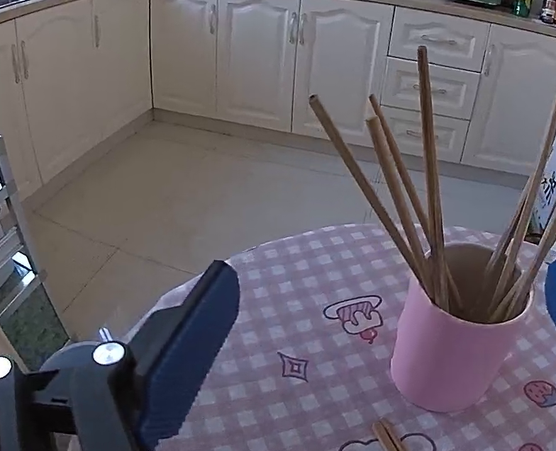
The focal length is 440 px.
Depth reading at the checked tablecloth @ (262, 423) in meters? 0.30 m.
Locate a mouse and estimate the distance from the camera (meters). Not in the image.
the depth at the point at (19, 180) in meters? 1.48 m.
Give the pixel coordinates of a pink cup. (445, 355)
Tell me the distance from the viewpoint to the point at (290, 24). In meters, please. 1.75 m.
